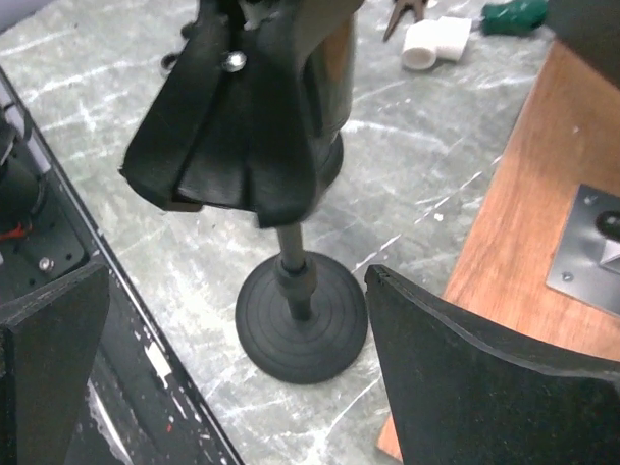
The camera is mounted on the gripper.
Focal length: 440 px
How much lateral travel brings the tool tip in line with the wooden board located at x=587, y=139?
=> right: 304 millimeters
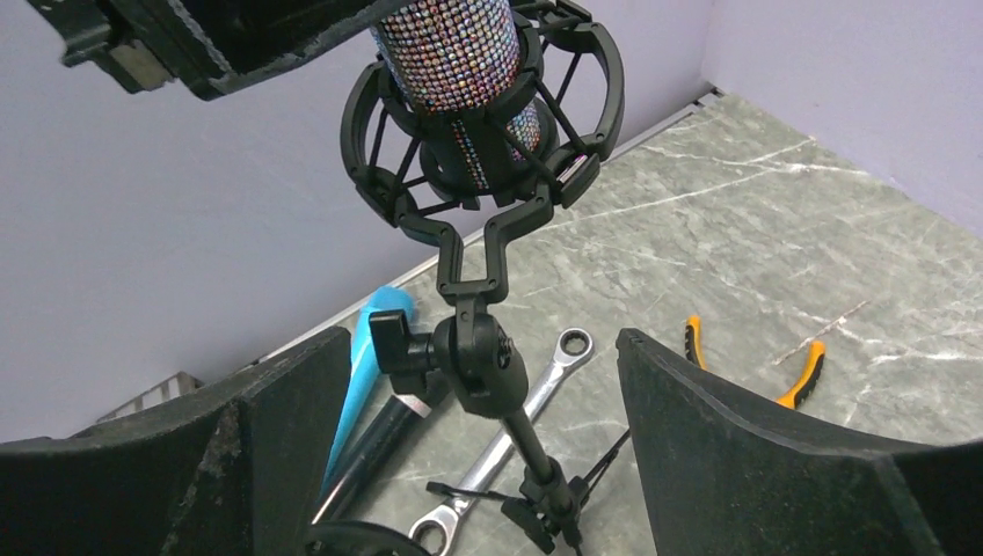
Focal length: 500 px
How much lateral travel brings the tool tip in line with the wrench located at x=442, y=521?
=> left: 40 millimeters
